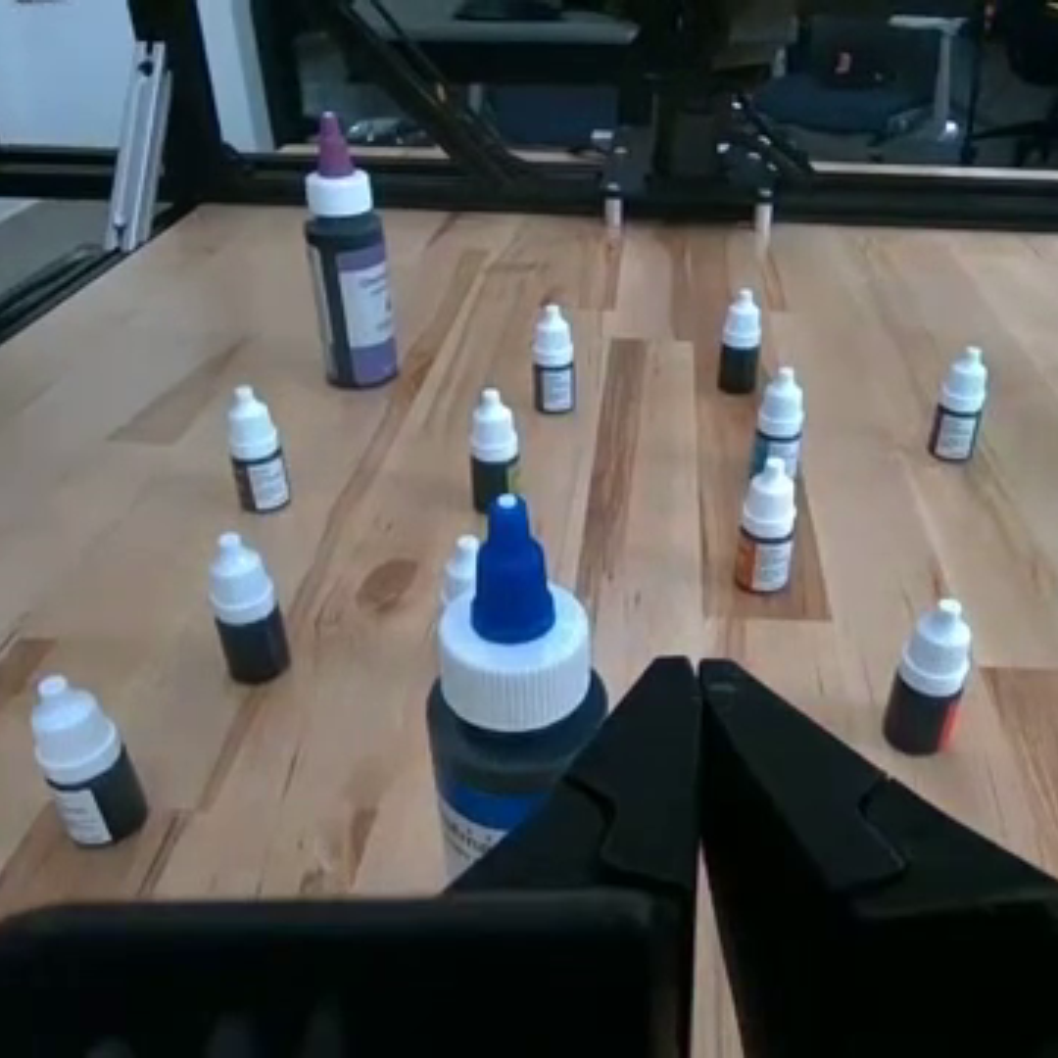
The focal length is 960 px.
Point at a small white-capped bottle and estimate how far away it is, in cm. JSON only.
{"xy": [768, 512], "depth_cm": 31.8}
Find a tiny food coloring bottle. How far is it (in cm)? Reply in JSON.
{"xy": [83, 759], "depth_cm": 23.2}
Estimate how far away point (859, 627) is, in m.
0.323
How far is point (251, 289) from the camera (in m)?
0.572
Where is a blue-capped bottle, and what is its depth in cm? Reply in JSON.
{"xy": [521, 700], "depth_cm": 16.7}
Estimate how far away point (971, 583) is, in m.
0.344
